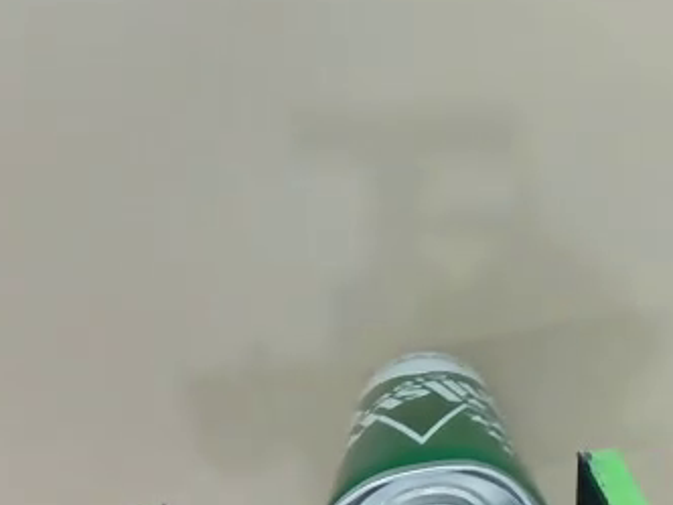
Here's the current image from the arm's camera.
Input: Is the camera more than 540 mm away from the spot at (5, 193)? (Y/N)
Output: N
Input: What's the distance to the spot at (305, 177) from the camera position (millimeters)?
Output: 284 mm
Input: Say the depth of the spot at (499, 291). Give it in millimeters.
Output: 276 mm
Input: Where along the depth axis is the spot at (248, 463), counting from the camera (millimeters)?
Output: 289 mm
Input: What's the depth to the spot at (71, 19) (millimeters)?
Output: 283 mm
Input: Need depth of the spot at (532, 240) from the camera. Give it in millimeters.
Output: 275 mm
Input: Q: distance between the spot at (71, 19) and the spot at (305, 177) (millimeters)?
Output: 120 mm
